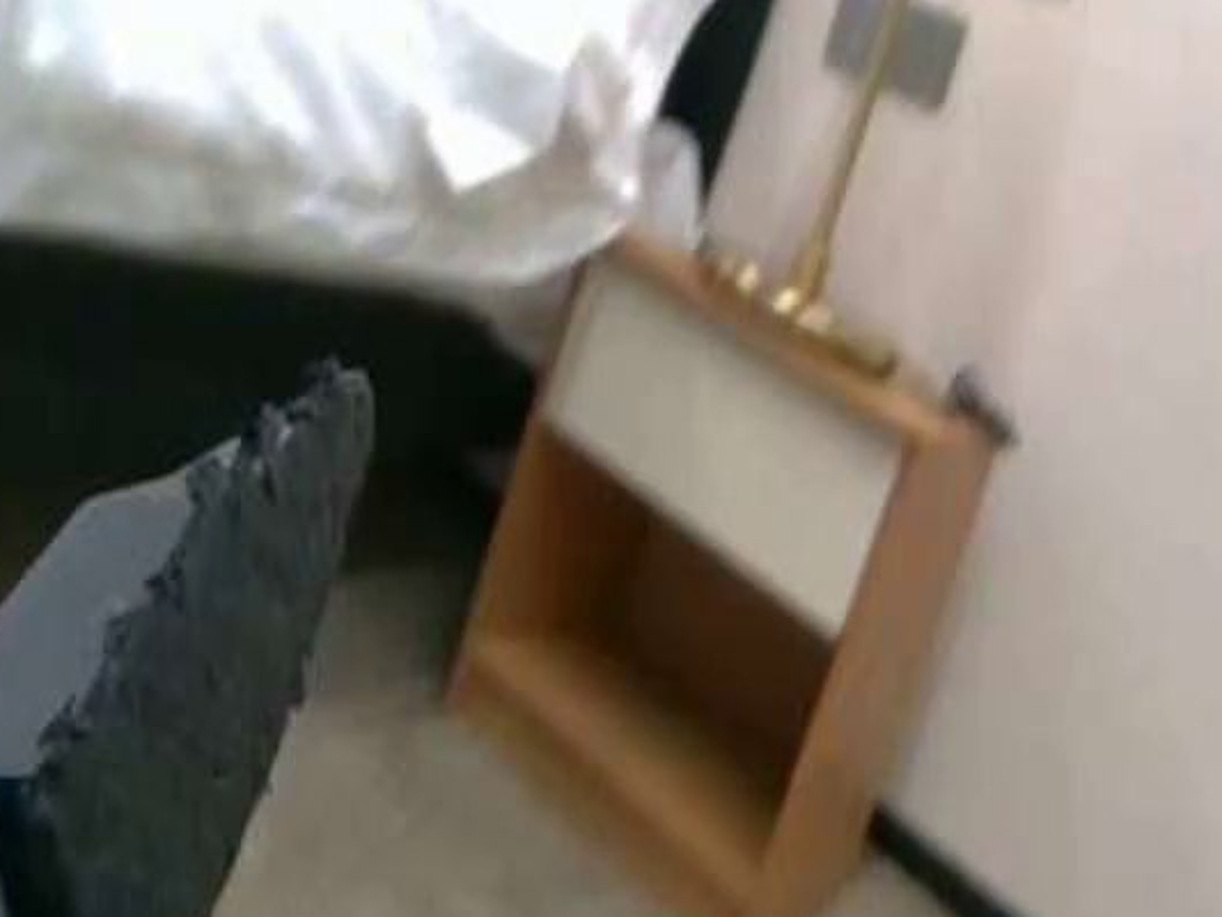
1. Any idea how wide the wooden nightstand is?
About 465 mm
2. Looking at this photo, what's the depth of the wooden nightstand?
About 1035 mm
